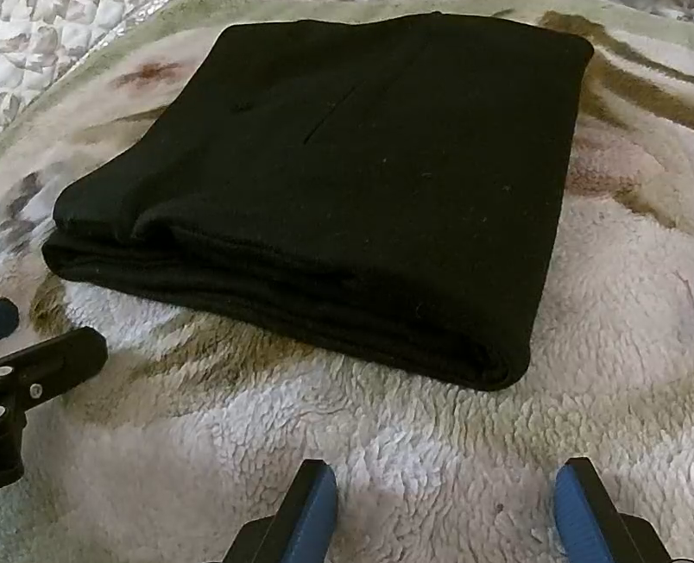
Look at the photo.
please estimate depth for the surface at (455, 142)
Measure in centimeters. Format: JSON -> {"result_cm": 16.2}
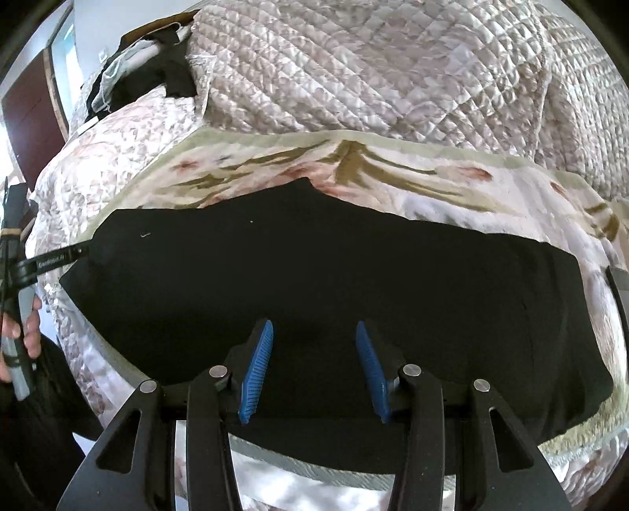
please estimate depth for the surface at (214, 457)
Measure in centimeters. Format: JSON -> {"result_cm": 4.1}
